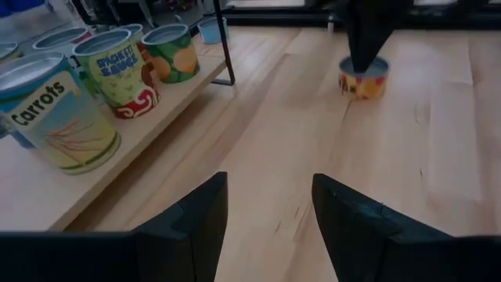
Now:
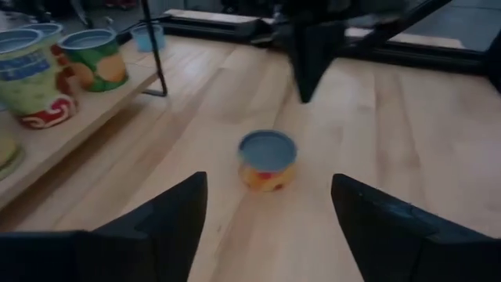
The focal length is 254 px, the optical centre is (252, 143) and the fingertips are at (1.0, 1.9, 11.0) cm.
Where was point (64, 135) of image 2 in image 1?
[149, 123]
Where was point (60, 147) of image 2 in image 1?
[147, 133]
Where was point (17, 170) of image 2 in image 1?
[116, 153]
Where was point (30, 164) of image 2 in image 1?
[125, 148]
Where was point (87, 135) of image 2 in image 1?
[168, 122]
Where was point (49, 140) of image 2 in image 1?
[138, 128]
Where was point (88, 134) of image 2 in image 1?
[168, 121]
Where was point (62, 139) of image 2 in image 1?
[148, 127]
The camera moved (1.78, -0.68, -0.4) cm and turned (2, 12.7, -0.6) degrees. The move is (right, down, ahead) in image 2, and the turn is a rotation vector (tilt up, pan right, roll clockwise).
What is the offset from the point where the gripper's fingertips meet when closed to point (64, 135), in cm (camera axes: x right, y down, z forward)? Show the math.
In image 1: (149, 123)
Lens distortion: small, but the parallax is too slight for a reliable depth
Depth by eye ≈ 26.8 cm
Right of the camera ≈ -20.1 cm
Down from the camera ≈ -0.9 cm
From the fingertips = (right, down, depth) - fingertips = (-20.1, -0.9, 26.8) - (1.0, 1.9, 11.0) = (-21.1, -2.8, 15.8) cm
Would closing now pinch that exact spot? no
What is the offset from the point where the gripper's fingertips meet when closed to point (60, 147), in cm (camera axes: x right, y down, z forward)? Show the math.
In image 1: (147, 133)
Lens distortion: small, but the parallax is too slight for a reliable depth
Depth by eye ≈ 25.5 cm
Right of the camera ≈ -19.5 cm
Down from the camera ≈ 0.4 cm
From the fingertips = (right, down, depth) - fingertips = (-19.5, 0.4, 25.5) - (1.0, 1.9, 11.0) = (-20.5, -1.5, 14.5) cm
Would closing now pinch that exact spot? no
